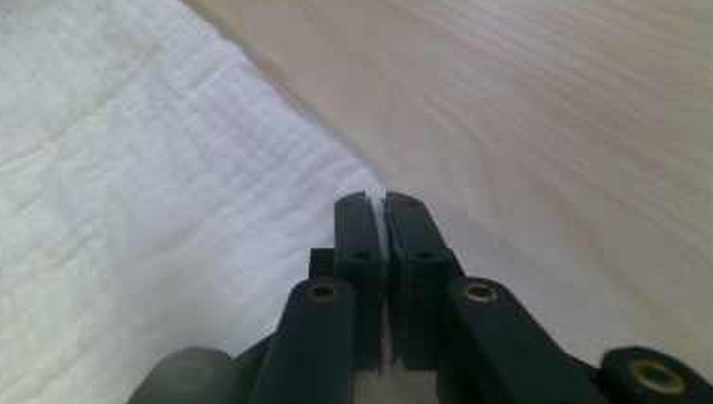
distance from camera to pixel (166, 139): 14.2 centimeters.
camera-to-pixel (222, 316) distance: 9.2 centimeters.
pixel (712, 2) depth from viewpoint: 13.9 centimeters.
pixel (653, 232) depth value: 10.5 centimeters.
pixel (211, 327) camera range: 9.1 centimeters.
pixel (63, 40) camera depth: 19.5 centimeters.
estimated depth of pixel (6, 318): 10.3 centimeters.
